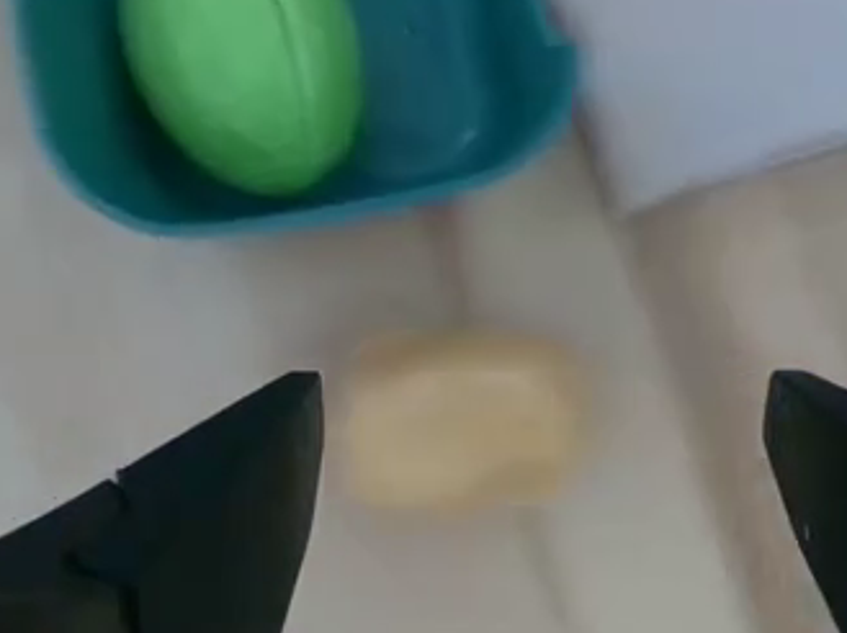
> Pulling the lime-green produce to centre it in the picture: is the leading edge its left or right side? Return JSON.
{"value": "right"}
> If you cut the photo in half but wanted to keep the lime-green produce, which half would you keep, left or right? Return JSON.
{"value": "left"}
